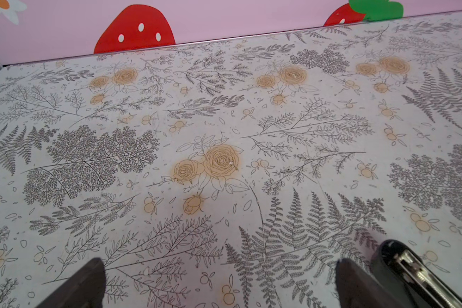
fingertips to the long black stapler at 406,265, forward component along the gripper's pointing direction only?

about 51 mm

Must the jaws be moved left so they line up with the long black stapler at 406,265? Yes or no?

no

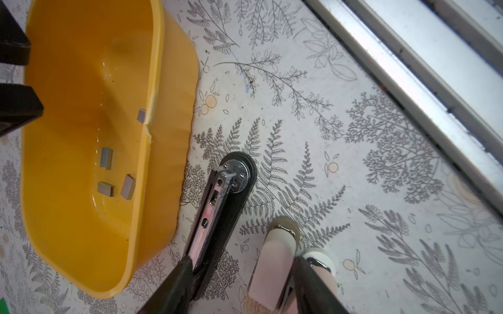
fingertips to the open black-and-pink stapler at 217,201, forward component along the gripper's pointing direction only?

about 54 mm

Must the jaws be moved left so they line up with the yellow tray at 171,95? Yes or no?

yes

